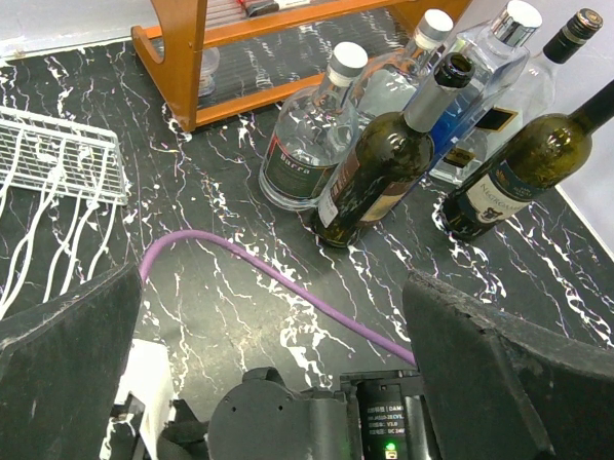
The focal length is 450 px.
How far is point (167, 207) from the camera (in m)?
0.56
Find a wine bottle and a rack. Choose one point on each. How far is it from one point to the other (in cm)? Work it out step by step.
Wine bottle: pixel (387, 161), depth ≈ 42.4 cm
Rack: pixel (202, 21), depth ≈ 44.6 cm
Gap in the image plane ≈ 23.1 cm
Depth gap = 44.6 - 42.4 = 2.2 cm
Distance = √(gap in the image plane² + depth gap²) = √(23.1² + 2.2²) = 23.2 cm
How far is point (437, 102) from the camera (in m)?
0.37
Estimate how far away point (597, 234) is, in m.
0.71
